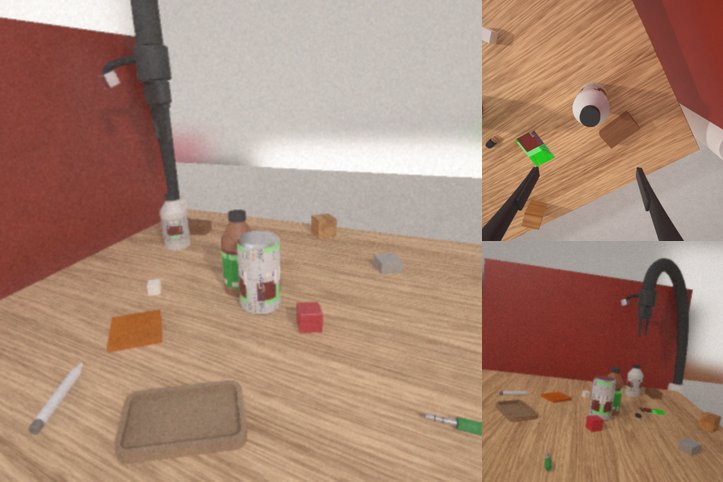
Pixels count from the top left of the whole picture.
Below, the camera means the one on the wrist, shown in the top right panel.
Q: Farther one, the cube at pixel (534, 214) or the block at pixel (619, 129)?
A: The cube is the farther one.
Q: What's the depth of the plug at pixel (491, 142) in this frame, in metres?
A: Estimated at 0.380 m.
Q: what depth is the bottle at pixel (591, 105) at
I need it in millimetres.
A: The depth is 246 mm.
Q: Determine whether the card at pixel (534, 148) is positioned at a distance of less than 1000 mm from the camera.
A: Yes
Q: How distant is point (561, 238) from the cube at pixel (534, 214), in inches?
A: roughly 58.8 in
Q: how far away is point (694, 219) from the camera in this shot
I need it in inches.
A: I'd estimate 60.9 in.
